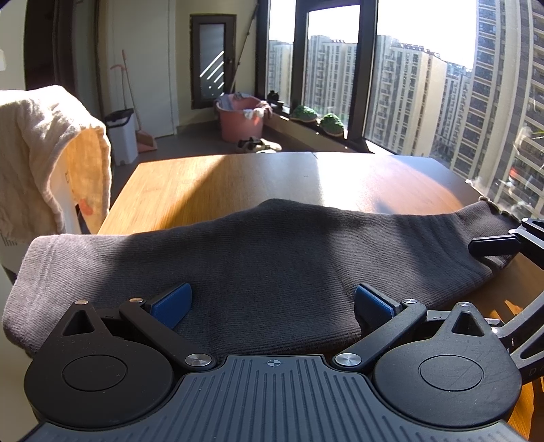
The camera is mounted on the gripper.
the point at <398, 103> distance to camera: 112.2 centimeters.
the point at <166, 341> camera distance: 7.2 centimeters.
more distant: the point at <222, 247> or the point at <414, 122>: The point at <414, 122>.
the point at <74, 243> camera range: 14.2 centimeters.
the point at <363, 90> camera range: 123.1 centimeters.
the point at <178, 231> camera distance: 19.0 centimeters.
